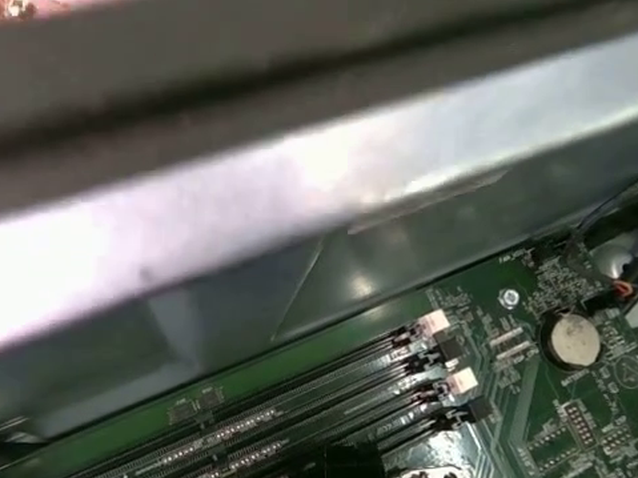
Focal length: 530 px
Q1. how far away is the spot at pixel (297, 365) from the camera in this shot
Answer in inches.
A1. ~6.9 inches

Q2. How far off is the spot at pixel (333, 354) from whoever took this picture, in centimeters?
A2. ~17.7 centimeters

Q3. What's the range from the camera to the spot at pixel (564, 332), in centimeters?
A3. ~19.1 centimeters

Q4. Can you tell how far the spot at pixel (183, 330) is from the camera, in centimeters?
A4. ~10.8 centimeters

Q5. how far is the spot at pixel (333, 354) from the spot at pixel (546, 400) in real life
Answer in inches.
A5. ~3.2 inches

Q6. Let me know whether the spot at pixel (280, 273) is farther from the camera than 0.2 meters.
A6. Nope

